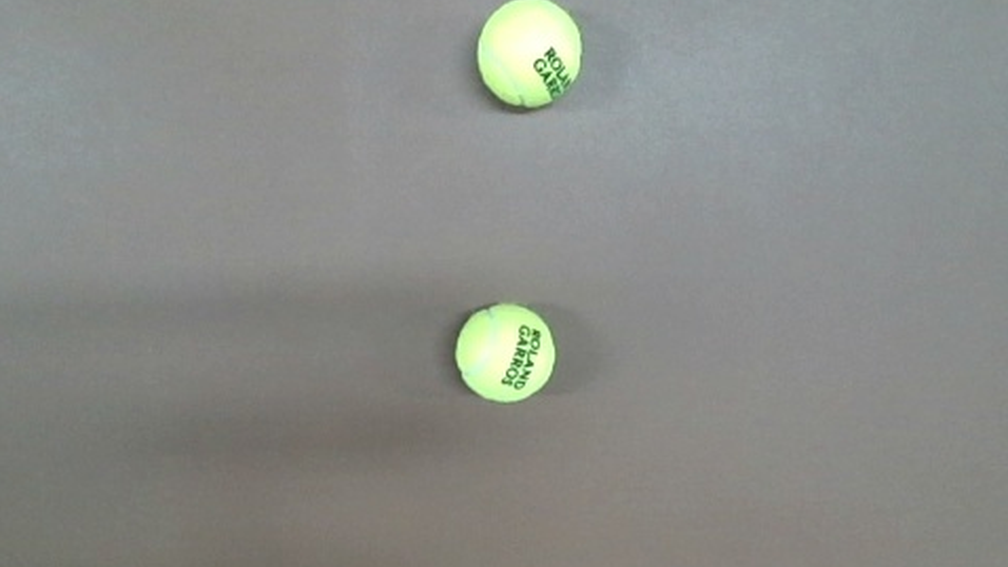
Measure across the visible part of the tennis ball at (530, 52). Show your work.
Real size ≈ 6.7 cm
Edges: (477, 52), (580, 52)
Apparent size = 580 - 477 = 103 px
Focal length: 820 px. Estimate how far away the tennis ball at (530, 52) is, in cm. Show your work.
Depth = focal length * real size / apparent size = 820 * 6.7 / 103 = 53.3 cm
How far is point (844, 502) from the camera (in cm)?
62.6
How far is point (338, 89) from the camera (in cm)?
57.4
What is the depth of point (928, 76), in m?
0.561
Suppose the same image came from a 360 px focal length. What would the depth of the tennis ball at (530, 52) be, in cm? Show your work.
Depth = focal length * real size / apparent size = 360 * 6.7 / 103 = 23.4 cm
